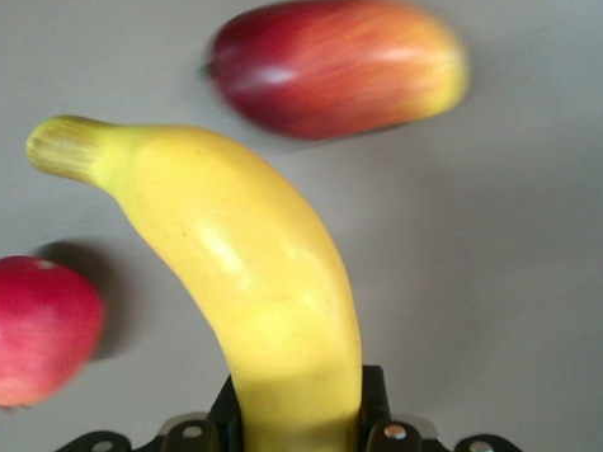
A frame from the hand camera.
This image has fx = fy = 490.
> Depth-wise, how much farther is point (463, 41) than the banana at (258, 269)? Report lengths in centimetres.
14.2 cm.
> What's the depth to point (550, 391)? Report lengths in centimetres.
28.9 cm.
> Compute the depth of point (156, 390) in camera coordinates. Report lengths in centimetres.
32.0 cm.
